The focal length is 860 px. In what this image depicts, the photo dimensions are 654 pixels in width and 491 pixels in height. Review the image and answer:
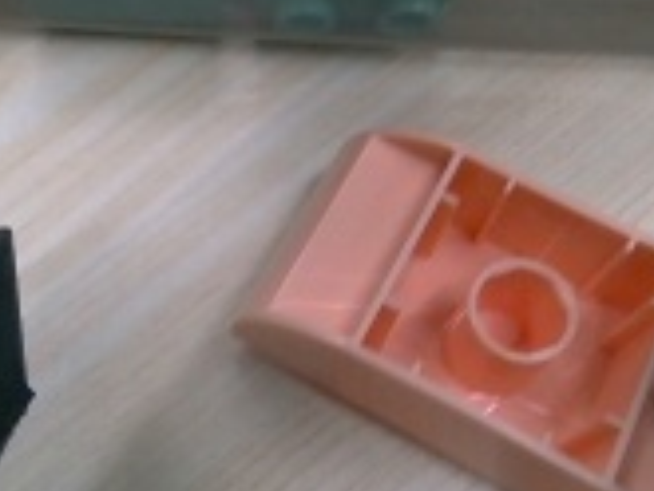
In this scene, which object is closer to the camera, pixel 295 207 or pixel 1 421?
pixel 1 421

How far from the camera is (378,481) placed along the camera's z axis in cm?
11.8

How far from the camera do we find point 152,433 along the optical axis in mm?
118

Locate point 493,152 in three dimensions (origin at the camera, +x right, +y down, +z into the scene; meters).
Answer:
(0.026, -0.015, 0.140)

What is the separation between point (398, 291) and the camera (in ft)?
0.357

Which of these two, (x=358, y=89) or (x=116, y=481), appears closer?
(x=116, y=481)

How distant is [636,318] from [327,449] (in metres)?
0.044

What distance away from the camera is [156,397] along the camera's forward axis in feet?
0.394

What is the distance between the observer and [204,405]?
12.0 centimetres

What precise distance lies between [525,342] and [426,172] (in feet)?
0.084

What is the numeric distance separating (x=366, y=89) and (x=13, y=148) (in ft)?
0.190

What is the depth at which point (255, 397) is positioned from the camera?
0.121 m

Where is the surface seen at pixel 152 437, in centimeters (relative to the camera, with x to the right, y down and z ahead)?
(-2.4, 2.7, 11.8)

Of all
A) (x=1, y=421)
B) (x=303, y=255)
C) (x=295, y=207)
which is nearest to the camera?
(x=1, y=421)

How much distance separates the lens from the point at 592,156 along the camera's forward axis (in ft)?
0.463

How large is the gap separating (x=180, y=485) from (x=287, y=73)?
6.8cm

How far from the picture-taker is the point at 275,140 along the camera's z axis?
0.138 meters

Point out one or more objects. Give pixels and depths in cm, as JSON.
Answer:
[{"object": "salmon-pink brick", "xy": [489, 338], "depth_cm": 10.6}]
